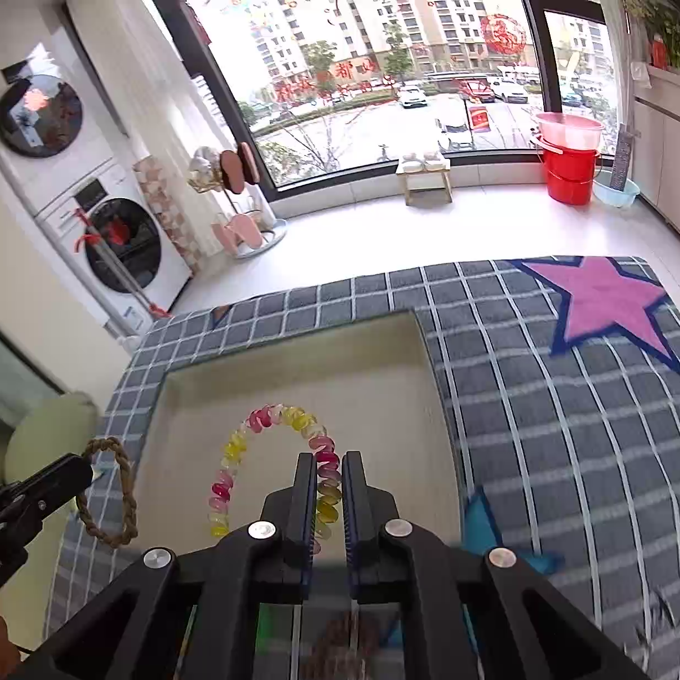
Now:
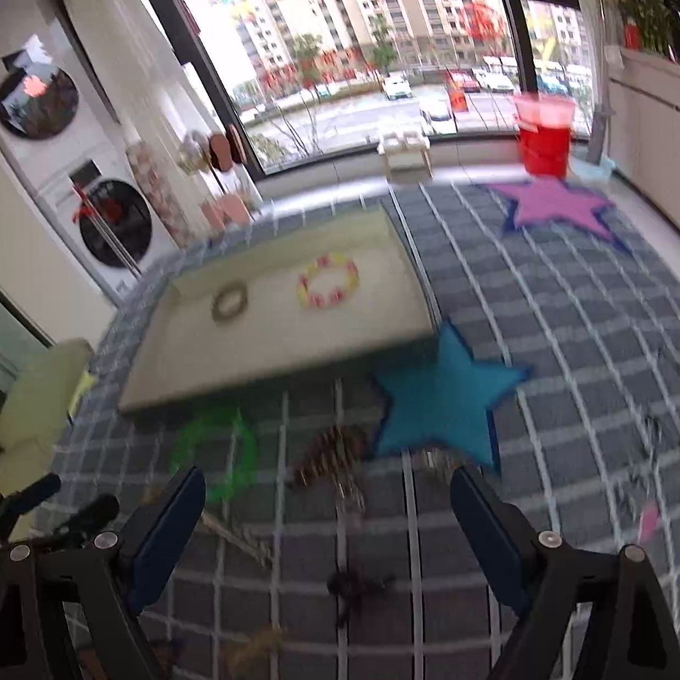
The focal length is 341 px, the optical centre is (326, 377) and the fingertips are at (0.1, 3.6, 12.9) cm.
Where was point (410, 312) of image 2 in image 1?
[438, 487]
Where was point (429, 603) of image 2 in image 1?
out of view
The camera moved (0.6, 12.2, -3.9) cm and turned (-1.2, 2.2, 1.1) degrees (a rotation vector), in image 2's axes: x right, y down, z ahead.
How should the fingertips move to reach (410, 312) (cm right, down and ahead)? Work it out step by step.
Match in image 1: (438, 487)
Lens distortion: small
Corrected for the turn = (438, 487) rotated by (1.2, -2.2, -1.1) degrees = (425, 476)
Parallax in y = 476 - 312 = 164 px
Pixels from centre = 476 - 377 = 99 px
Depth = (focal length * move down - pixels from centre * move ahead) / parallax = (341 * 12.2 - 99 * (-3.9)) / 164 = (4160.2 - (-386.1)) / 164 = 4546.3 / 164 = 27.7 cm
Right of the camera ~ 7.1 cm
Down from the camera ~ -5.5 cm
Offset = (right, down, depth) - fingertips = (7.1, -5.5, 27.7) - (0.1, 3.6, 12.9) = (7.0, -9.1, 14.8) cm
Between the fingers? no
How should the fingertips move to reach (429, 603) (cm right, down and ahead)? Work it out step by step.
Match in image 1: out of view, so can't triangulate
Depth ~ 15.2 cm
Right of the camera ~ 5.7 cm
Down from the camera ~ 12.5 cm
Offset = (right, down, depth) - fingertips = (5.7, 12.5, 15.2) - (0.1, 3.6, 12.9) = (5.6, 8.9, 2.3) cm
Between the fingers? no
